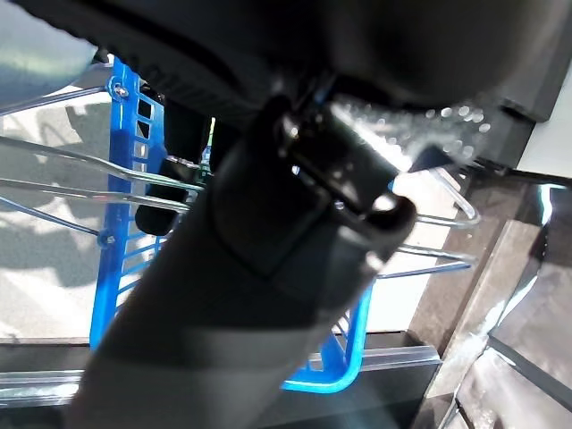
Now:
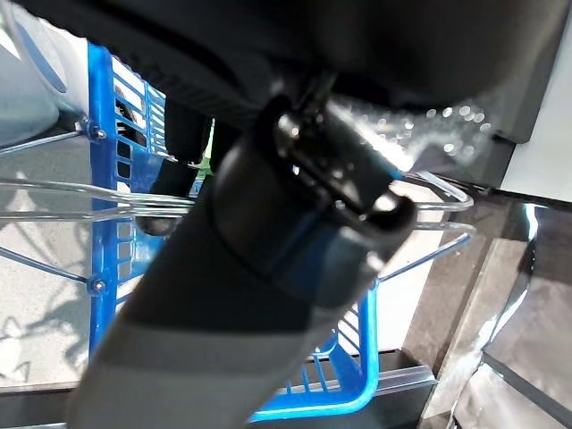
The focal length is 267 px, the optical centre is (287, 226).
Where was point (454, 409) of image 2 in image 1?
[457, 392]
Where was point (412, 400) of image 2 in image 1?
[416, 379]
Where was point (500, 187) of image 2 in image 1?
[517, 167]
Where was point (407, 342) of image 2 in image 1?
[413, 324]
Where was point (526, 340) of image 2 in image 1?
[534, 325]
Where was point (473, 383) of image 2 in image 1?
[477, 367]
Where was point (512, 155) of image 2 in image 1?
[531, 135]
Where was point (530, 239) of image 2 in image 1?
[543, 223]
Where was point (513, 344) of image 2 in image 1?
[520, 328]
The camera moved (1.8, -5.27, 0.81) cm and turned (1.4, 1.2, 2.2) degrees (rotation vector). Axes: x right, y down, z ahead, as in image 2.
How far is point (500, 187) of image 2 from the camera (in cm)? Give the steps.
In image 1: (517, 167)
Lens distortion: small
Without the rotation = (517, 167) rotated by (-1.4, -1.2, -2.2) degrees = (504, 166)
Disparity in y = 166 − 187 = -21 px
Pixels from centre = 166 − 226 = -60 px
Depth = (focal length × move down − pixels from centre × move ahead) ÷ disparity = (267 × (-5.27) − (-60) × 0.81) ÷ (-21) = (-1407.09 − (-48.6)) ÷ (-21) = -1358.49 ÷ (-21) = 64.7 cm
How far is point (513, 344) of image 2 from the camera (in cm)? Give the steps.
In image 1: (520, 328)
Lens distortion: small
Without the rotation = (520, 328) rotated by (-1.4, -1.2, -2.2) degrees = (516, 325)
Disparity in y = 325 − 344 = -19 px
Pixels from centre = 325 − 226 = 99 px
Depth = (focal length × move down − pixels from centre × move ahead) ÷ disparity = (267 × (-5.27) − 99 × 0.81) ÷ (-19) = (-1407.09 − 80.19) ÷ (-19) = -1487.28 ÷ (-19) = 78.3 cm
